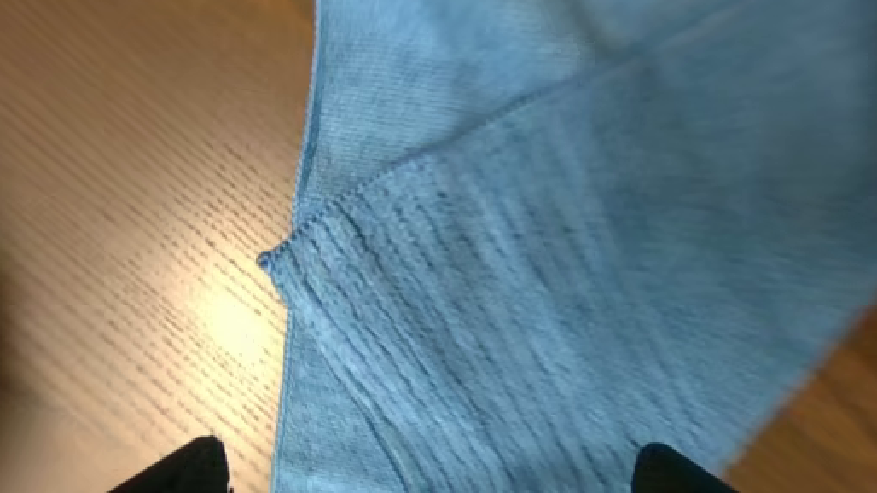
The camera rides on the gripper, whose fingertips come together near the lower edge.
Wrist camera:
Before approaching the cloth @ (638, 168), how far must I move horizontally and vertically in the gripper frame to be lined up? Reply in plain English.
In the gripper's own frame, pointing the fingers straight at the cloth @ (638, 168) calls for a shift of 6.7 centimeters to the right and 3.1 centimeters up.
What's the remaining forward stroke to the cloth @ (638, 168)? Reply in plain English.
The forward offset of the cloth @ (638, 168) from the gripper's fingertips along the gripper's pointing direction is 10.4 centimeters.
